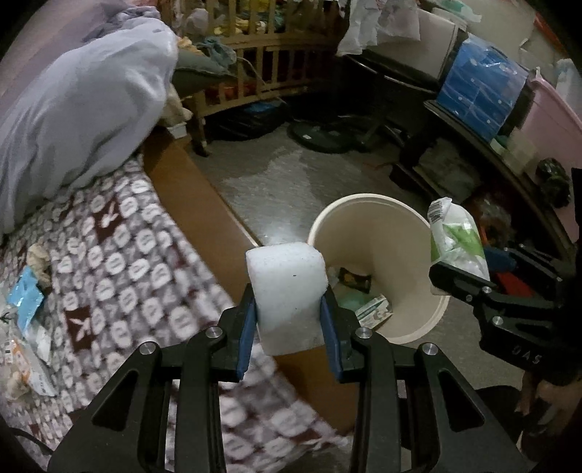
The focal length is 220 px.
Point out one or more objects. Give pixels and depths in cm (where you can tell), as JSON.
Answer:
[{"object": "patterned bedspread", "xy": [120, 255], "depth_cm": 20.2}, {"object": "white foam block", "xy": [287, 287], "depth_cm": 10.2}, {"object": "dark wrapper", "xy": [355, 278], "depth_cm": 54.9}, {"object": "blue packet", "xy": [26, 298]}, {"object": "pale green-printed packet", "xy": [375, 307], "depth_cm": 44.5}, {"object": "cream waste bin", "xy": [364, 207], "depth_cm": 39.8}]

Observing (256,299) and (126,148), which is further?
(126,148)

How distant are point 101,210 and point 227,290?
215 millimetres

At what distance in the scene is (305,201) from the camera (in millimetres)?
844

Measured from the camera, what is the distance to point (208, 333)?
0.250ft

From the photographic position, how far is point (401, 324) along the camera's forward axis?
0.380 metres

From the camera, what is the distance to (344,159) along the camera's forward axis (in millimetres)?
1010

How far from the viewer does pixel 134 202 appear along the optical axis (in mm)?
225

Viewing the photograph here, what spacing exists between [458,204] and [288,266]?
948 mm

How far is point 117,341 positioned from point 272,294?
0.177 metres

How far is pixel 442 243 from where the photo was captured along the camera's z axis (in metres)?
0.128

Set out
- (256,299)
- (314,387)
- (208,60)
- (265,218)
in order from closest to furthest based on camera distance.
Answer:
(256,299)
(314,387)
(208,60)
(265,218)

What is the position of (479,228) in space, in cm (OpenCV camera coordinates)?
(73.8, -3.4, 62.9)

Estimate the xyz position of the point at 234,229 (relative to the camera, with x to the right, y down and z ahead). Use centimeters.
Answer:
(-5.6, -0.9, 23.3)

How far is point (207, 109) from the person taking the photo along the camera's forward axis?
0.789 m

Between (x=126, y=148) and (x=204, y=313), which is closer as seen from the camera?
(x=204, y=313)

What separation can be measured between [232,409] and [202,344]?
0.381ft

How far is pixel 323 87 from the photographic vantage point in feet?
3.368
